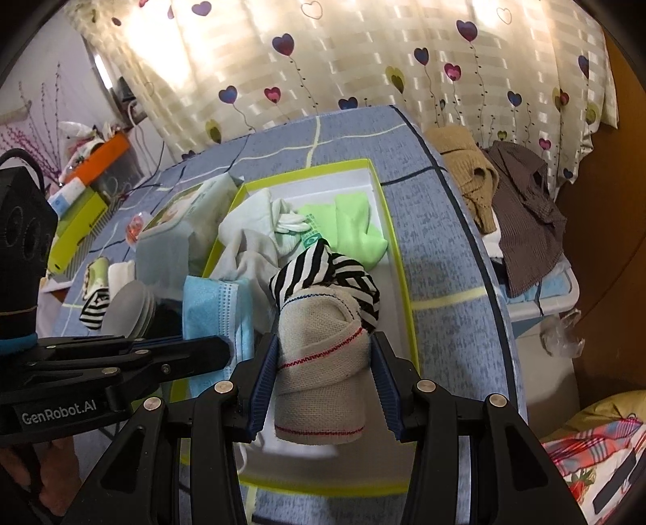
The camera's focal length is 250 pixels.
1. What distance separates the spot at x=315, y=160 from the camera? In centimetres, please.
Approx. 33.1cm.
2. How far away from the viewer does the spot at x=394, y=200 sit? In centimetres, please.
Approx. 23.6cm.
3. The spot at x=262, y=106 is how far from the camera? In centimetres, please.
Approx. 49.8cm.
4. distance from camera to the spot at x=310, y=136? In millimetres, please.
Approx. 410mm.
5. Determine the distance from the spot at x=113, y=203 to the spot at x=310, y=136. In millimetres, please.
Approx. 645mm.
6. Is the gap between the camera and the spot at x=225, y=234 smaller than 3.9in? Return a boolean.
False
